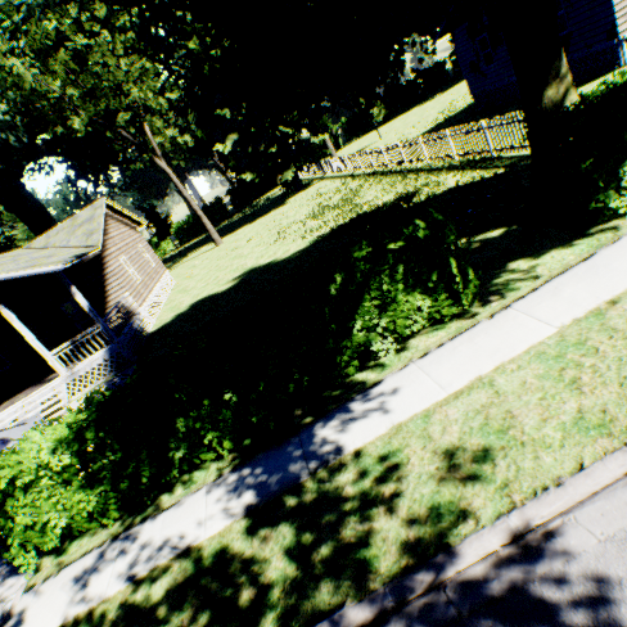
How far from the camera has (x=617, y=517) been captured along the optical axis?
3.53 m

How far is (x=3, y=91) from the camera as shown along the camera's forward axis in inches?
1068

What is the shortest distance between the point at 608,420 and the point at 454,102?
126ft

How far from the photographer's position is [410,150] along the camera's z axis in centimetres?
2120

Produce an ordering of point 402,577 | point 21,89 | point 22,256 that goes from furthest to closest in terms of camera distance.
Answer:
1. point 21,89
2. point 22,256
3. point 402,577

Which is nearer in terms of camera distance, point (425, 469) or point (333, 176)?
point (425, 469)

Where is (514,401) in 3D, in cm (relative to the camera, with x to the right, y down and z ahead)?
(245, 109, 503)

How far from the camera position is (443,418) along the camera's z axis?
537 centimetres

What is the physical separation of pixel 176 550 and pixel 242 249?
23217mm

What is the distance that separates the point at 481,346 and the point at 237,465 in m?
4.37

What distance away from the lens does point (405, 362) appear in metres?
6.87

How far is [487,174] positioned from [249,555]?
13.4 metres

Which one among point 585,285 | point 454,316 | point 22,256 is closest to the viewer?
point 585,285

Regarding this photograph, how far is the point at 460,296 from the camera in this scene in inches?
281

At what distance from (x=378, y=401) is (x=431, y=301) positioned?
198cm

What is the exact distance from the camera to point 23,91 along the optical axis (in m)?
26.6

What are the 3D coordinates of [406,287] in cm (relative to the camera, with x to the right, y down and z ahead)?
(155, -42, 694)

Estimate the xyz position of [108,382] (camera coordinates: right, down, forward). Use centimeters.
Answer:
(-818, 277, 1604)

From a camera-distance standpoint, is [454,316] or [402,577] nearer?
[402,577]

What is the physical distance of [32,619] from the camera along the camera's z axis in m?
5.92

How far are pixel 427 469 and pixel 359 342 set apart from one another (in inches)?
120

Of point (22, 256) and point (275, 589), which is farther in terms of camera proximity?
point (22, 256)

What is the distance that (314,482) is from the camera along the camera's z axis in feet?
18.1
